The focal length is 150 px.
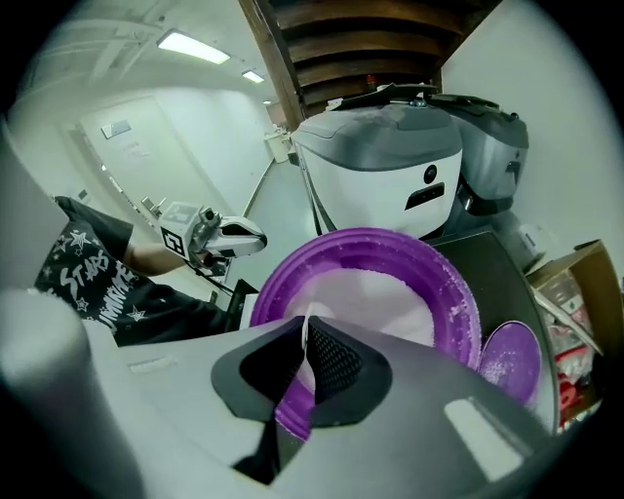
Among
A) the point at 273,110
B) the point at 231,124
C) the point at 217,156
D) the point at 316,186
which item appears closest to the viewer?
the point at 316,186

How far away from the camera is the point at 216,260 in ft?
0.889

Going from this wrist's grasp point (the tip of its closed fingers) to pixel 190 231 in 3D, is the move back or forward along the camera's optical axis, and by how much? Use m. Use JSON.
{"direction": "forward", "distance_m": 0.103}

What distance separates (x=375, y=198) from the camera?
0.340 metres

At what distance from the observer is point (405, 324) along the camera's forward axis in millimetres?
137

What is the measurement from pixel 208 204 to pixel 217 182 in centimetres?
42.2

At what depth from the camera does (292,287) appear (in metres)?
0.153

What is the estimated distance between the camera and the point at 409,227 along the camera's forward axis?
416 mm

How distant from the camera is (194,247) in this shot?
21.5 cm

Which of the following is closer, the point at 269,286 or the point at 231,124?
the point at 269,286

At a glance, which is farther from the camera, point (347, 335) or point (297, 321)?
point (297, 321)

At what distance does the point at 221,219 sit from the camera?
27.3cm

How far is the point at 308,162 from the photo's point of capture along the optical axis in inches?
17.62

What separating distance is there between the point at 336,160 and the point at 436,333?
0.361 metres

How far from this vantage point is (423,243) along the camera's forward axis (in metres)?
0.107

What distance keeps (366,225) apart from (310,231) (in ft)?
4.283

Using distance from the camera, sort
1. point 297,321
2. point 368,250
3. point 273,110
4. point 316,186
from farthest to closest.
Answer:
point 273,110 → point 316,186 → point 368,250 → point 297,321

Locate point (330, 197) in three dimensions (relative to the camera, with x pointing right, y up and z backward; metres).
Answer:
(0.061, 0.147, -0.442)

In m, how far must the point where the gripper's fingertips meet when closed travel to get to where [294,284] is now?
0.050

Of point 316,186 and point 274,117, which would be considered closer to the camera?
point 316,186

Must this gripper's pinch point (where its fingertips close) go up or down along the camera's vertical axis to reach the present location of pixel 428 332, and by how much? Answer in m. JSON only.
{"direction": "down", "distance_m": 0.040}

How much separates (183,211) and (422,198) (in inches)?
22.27

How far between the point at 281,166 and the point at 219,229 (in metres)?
4.046

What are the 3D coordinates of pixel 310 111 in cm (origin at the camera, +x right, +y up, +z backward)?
(0.3, 129.5, -114.3)

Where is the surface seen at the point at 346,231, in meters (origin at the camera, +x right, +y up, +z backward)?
(0.036, 0.013, -0.142)

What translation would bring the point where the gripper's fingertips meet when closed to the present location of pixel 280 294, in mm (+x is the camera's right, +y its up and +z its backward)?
(-22, 5, -31)

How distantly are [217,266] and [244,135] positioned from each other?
11.496ft
